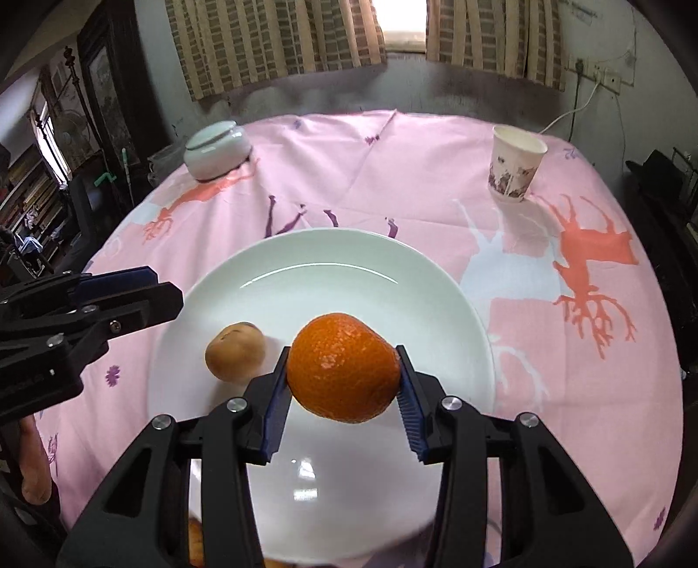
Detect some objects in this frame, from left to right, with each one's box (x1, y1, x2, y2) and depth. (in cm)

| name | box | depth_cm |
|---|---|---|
| white plate | [148, 229, 494, 563] | 13.5 |
| white ceramic jar | [184, 121, 252, 181] | 40.2 |
| small brown potato | [205, 322, 265, 386] | 15.8 |
| paper cup | [489, 125, 548, 201] | 22.5 |

